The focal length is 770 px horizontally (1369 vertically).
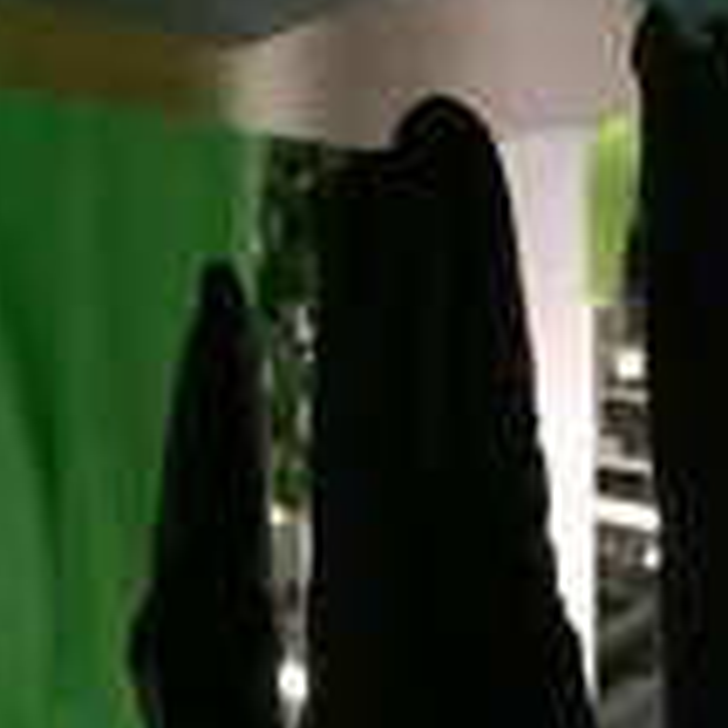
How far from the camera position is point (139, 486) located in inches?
54.62

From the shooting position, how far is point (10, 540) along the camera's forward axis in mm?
1260

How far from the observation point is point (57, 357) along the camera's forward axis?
51.24 inches

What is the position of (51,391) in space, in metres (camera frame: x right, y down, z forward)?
(-0.478, 0.026, 1.297)

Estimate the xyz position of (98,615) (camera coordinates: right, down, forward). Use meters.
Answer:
(-0.426, 0.235, 1.346)

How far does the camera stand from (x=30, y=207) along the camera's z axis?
1.278 m

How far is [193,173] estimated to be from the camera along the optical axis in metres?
1.449

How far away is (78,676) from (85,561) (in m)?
0.105

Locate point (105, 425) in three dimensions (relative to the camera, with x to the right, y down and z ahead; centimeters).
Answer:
(-41.5, 5.8, 135.2)

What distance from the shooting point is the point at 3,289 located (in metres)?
1.253

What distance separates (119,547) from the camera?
1.368m

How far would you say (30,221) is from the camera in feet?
4.194

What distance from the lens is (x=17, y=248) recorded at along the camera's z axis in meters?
1.266
